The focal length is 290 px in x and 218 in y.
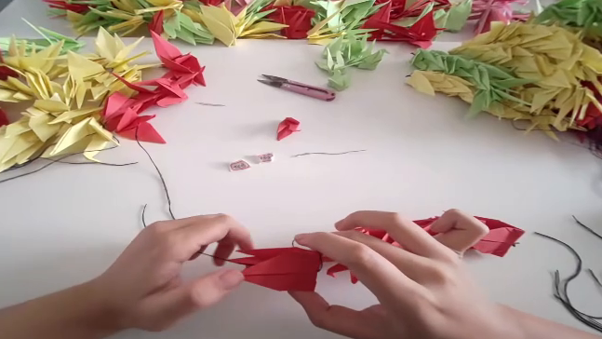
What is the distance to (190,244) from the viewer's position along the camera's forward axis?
0.174m

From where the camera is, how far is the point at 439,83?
1.289 ft

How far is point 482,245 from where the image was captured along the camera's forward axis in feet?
0.891

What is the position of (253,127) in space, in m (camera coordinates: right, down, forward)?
(-0.058, -0.064, 0.332)

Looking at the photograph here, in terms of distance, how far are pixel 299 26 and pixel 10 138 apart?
428 millimetres

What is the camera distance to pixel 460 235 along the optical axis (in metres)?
0.198

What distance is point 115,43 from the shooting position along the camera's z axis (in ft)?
1.167

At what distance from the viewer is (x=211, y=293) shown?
0.149 meters

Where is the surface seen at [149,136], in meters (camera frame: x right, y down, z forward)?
(-0.172, -0.049, 0.305)

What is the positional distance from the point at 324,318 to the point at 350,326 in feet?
0.050

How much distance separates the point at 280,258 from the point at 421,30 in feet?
1.524

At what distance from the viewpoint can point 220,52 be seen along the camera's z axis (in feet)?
1.322

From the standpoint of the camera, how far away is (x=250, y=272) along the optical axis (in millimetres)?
177

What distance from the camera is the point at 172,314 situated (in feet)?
0.483

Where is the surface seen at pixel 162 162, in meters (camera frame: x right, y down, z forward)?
(-0.147, -0.009, 0.290)
